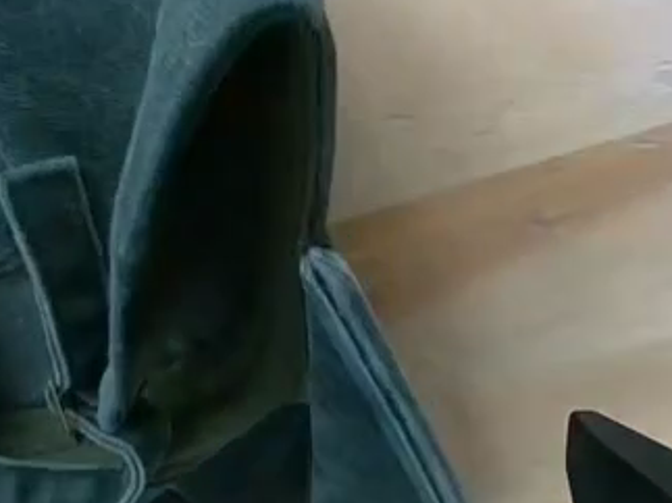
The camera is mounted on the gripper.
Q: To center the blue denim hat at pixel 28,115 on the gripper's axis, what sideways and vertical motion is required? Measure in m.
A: 0.078 left and 0.049 up
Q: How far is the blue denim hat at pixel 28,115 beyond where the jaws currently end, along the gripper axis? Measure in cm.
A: 3.6
